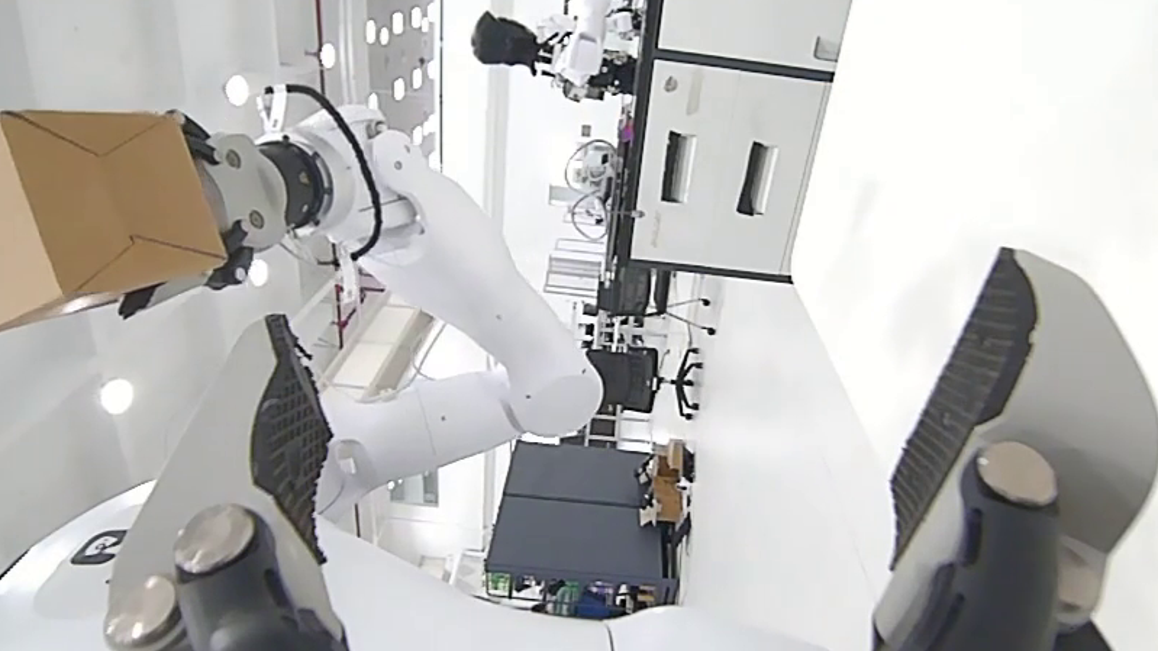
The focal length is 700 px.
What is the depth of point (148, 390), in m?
4.983
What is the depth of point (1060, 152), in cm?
38.2
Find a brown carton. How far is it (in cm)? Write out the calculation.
Pixel: (54, 212)
Endpoints: (38, 110), (96, 303)
Size in pixels = √((96 - 38)² + (303 - 110)²) = 202 px
Actual size ≈ 8.7 cm
Distance = focal length × actual size / size in pixels = 700 × 8.7 / 202 = 30.1 cm
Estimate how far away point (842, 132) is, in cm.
75.2
